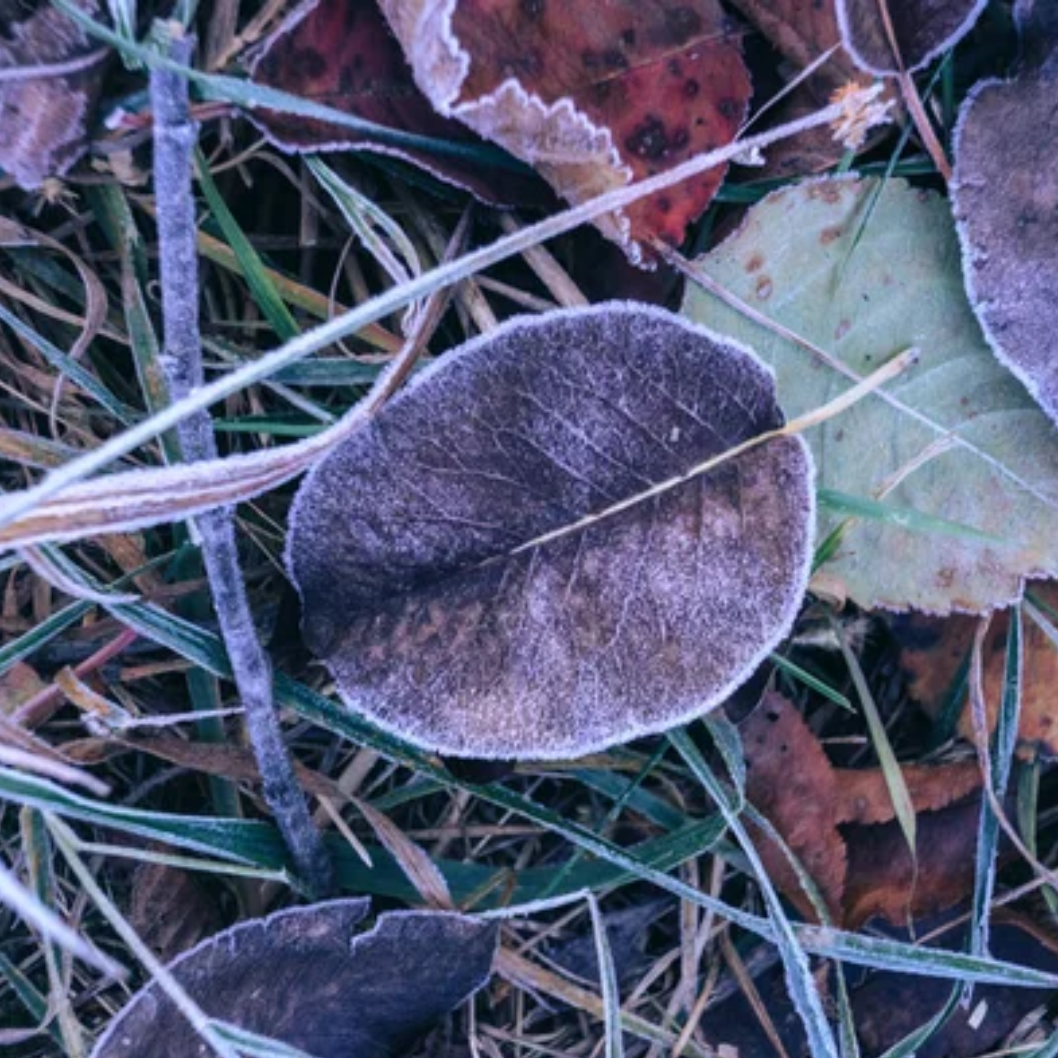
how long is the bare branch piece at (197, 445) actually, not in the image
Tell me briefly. It measures roughly 3.6 inches.
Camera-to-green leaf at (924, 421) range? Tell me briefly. I'd say 8.2 inches.
